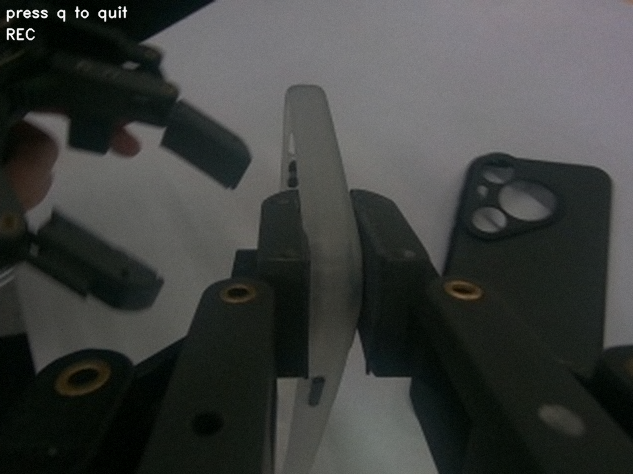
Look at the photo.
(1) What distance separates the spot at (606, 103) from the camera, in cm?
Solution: 29.0
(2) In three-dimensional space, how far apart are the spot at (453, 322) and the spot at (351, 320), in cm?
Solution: 3.0
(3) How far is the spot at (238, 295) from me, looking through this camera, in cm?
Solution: 7.5
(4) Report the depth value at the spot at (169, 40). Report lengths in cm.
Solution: 45.3
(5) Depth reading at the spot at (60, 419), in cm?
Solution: 5.1
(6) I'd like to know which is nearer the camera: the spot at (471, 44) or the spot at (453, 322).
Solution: spot at (453, 322)
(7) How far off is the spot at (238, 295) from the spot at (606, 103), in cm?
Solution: 31.1
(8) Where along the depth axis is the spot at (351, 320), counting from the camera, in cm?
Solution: 9.3
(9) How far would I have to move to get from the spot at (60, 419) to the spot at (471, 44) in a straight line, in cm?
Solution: 37.8
